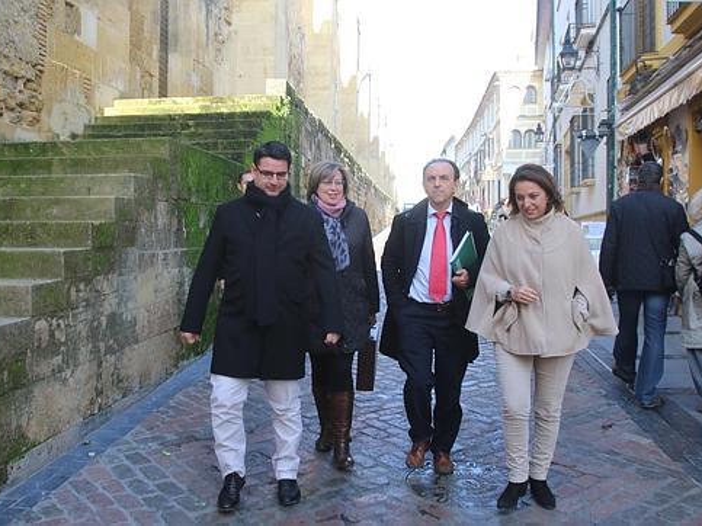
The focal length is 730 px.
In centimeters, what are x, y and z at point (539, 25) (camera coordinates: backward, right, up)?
(-3554, 909, 1145)

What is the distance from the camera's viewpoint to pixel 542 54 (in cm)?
4051

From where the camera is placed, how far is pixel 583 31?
59.2 feet

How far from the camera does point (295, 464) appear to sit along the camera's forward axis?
154 inches

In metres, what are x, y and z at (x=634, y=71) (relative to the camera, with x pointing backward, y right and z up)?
(-13.14, 5.03, 3.39)

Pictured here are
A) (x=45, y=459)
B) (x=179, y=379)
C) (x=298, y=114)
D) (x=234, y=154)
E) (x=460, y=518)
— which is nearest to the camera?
(x=460, y=518)

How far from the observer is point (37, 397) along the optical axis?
4.30m

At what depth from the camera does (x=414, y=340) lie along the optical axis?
425 centimetres

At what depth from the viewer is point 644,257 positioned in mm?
5941

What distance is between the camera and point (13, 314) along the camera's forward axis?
428cm

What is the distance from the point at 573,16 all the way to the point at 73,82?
50.3 ft

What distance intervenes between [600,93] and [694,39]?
7740mm

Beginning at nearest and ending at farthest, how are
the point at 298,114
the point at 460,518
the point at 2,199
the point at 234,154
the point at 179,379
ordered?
the point at 460,518
the point at 2,199
the point at 179,379
the point at 234,154
the point at 298,114

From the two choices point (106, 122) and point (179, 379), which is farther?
point (106, 122)

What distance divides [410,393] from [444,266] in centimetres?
77

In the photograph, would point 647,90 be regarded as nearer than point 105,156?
No

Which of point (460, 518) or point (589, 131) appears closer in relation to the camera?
point (460, 518)

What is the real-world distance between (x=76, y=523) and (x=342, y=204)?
2.30m

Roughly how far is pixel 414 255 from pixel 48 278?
2.33m

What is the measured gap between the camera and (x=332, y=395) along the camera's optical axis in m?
4.51

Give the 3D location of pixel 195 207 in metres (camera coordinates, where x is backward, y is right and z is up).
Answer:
(-7.46, -1.59, 0.57)

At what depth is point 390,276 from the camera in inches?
176

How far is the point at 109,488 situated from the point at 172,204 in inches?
129
